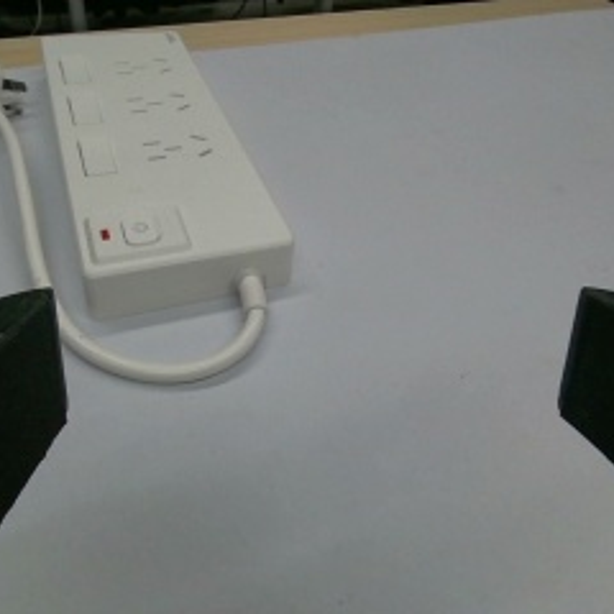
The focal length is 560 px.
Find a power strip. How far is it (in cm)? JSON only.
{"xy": [180, 223], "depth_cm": 22.6}
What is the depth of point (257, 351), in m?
0.22
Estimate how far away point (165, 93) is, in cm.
30.1
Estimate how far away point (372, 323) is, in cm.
23.4
